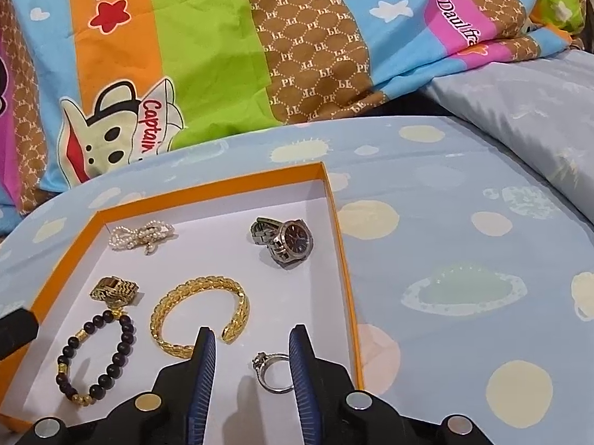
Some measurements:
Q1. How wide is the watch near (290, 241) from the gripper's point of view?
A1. Looks like 0.026 m.

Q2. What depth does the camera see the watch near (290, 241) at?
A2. Around 0.206 m.

